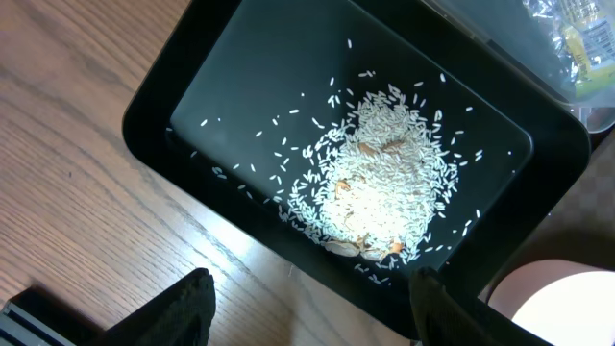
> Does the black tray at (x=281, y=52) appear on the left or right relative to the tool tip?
Left.
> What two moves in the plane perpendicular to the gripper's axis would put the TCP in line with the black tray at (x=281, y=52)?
21 millimetres to the left, 51 millimetres up.
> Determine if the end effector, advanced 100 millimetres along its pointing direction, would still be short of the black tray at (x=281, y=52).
Yes.
